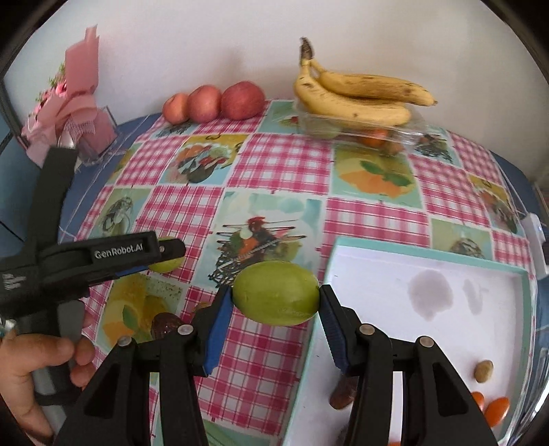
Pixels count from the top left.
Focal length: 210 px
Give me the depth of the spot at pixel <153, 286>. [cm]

19.9 centimeters

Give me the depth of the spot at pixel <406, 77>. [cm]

23.6 centimeters

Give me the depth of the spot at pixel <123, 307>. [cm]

18.9 centimeters

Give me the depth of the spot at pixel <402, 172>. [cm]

22.7 centimeters

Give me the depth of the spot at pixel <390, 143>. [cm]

23.2 centimeters

